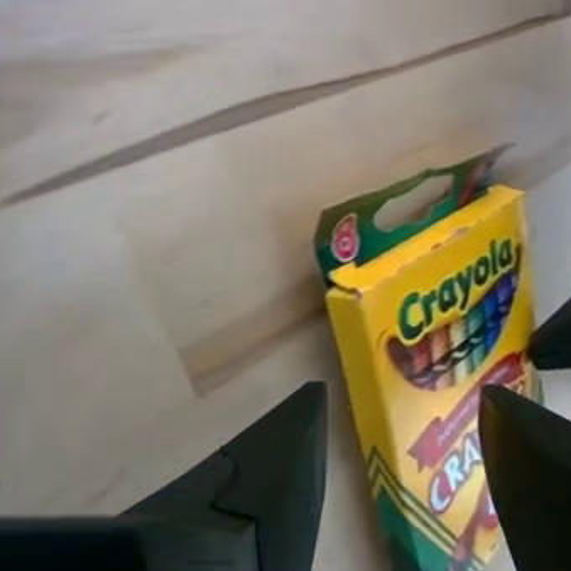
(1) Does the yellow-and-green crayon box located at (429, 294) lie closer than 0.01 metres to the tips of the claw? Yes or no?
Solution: No
